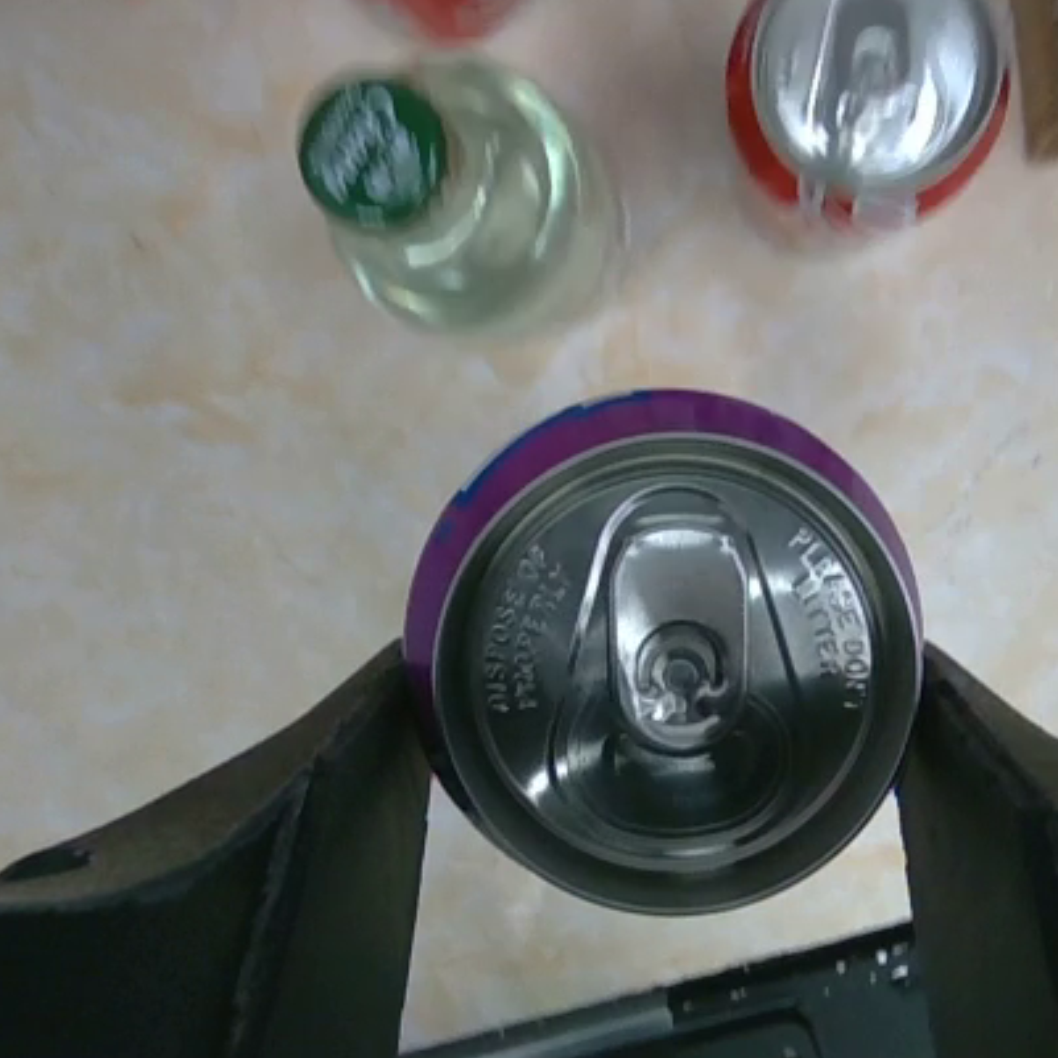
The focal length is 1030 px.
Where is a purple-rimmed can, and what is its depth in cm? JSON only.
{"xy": [666, 618], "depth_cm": 11.5}
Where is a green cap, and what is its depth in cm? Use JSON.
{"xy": [373, 138], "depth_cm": 17.9}
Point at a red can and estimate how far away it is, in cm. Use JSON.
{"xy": [866, 59], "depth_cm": 22.3}
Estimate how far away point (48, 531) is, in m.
0.373
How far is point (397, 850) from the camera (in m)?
0.119
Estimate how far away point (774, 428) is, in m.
0.116
